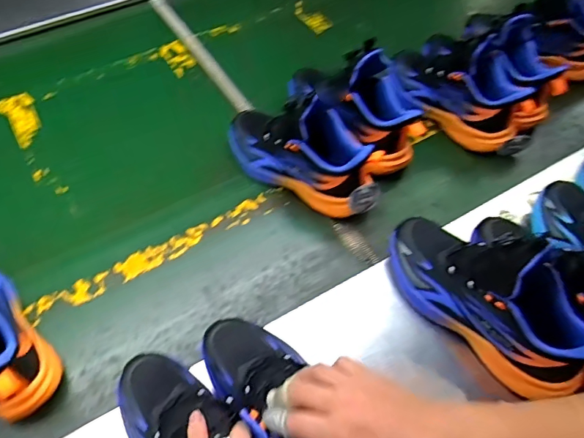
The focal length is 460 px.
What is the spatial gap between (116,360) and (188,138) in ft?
1.277

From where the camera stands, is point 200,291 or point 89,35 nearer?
point 200,291

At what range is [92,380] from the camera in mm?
535

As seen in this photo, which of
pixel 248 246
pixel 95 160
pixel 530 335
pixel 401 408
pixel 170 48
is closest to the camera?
pixel 401 408

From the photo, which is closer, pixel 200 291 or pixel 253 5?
pixel 200 291

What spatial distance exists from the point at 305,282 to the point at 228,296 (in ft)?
0.336

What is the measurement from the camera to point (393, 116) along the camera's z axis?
27.57 inches

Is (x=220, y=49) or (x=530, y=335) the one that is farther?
(x=220, y=49)

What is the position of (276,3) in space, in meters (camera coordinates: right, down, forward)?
(-0.035, -0.469, 1.005)

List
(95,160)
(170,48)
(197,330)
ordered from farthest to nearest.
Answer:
(170,48), (95,160), (197,330)

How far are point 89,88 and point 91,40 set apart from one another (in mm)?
189

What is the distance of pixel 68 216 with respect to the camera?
2.192 feet

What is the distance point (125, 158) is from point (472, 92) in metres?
0.553

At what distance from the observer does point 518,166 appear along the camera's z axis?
30.83 inches

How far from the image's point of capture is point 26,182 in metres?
0.690

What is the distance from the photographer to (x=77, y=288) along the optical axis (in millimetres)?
600

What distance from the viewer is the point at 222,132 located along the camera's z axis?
779mm

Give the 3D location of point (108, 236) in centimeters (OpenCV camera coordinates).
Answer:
(-27.0, 2.6, 66.3)

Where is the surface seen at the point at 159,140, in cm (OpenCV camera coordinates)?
(-22.7, -13.4, 77.6)

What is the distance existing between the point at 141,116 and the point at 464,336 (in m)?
0.619

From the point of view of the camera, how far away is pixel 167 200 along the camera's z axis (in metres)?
0.708

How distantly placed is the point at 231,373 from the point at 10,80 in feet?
2.605

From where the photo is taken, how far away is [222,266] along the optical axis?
621 millimetres
